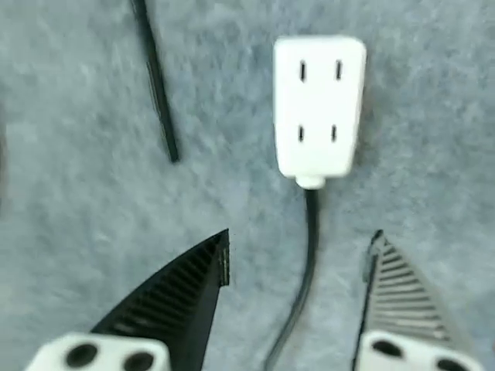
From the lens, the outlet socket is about 0.12 m away.
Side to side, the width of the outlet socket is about 0.03 m.
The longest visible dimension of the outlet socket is 0.06 m.
